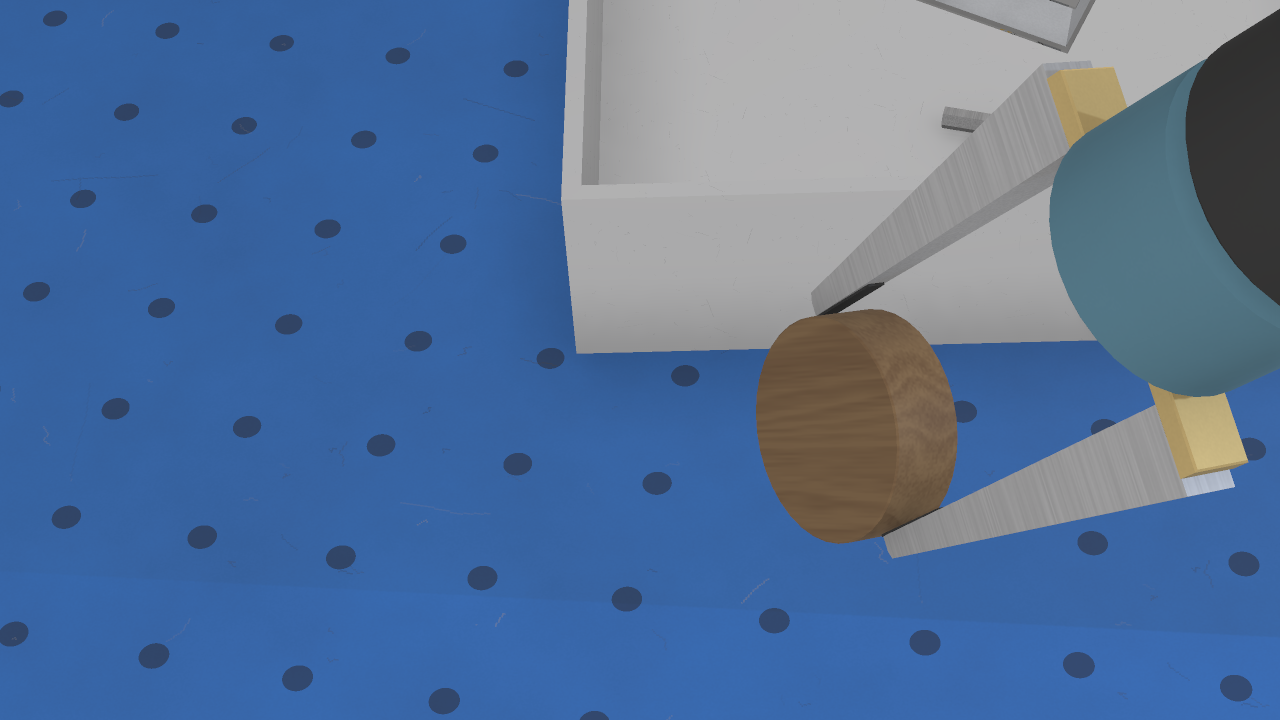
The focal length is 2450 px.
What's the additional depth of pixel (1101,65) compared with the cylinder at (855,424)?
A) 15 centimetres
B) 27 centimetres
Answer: B
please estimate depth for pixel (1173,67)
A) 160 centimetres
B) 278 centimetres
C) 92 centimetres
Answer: C
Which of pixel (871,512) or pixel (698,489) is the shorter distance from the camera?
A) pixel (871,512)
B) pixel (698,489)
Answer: A
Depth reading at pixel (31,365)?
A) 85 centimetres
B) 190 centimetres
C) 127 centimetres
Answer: A
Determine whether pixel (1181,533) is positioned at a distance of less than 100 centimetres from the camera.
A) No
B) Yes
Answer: B
